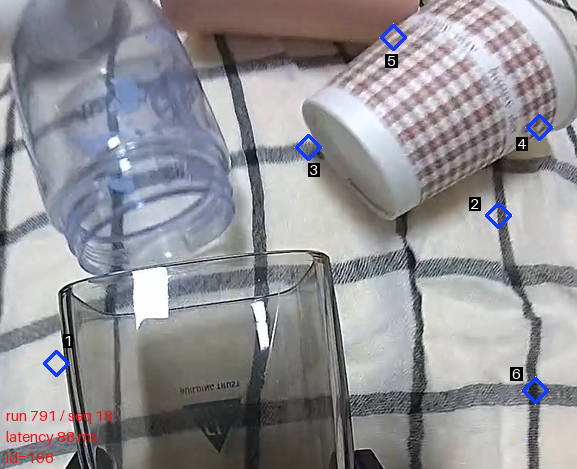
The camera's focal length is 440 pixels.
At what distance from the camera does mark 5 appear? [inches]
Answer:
5.5
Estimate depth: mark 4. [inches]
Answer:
5.6
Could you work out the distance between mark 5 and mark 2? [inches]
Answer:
3.2
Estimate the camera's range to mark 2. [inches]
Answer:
6.7
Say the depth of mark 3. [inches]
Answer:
7.2
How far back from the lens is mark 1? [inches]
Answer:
6.0
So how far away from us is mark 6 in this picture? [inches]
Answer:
5.6
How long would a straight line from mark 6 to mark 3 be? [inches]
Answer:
5.2
